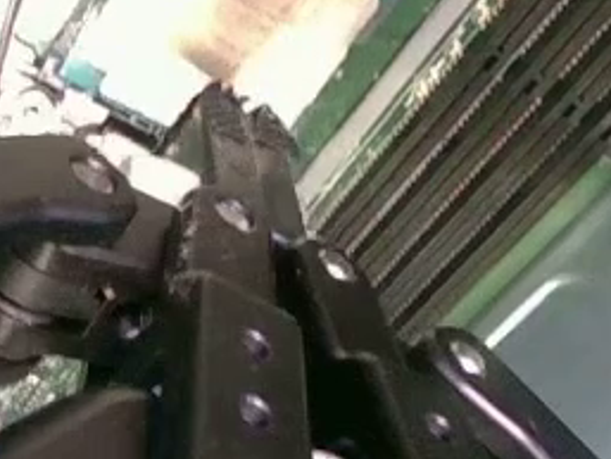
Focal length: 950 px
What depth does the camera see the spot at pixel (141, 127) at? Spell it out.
One hundred eighty-five millimetres
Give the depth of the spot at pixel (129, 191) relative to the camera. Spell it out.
One hundred fourteen millimetres
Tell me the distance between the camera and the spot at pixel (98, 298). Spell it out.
One hundred eight millimetres
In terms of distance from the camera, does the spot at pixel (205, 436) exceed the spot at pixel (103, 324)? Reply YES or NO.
NO
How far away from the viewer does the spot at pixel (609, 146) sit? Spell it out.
Two hundred three millimetres
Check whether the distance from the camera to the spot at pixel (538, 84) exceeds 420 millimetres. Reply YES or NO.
NO
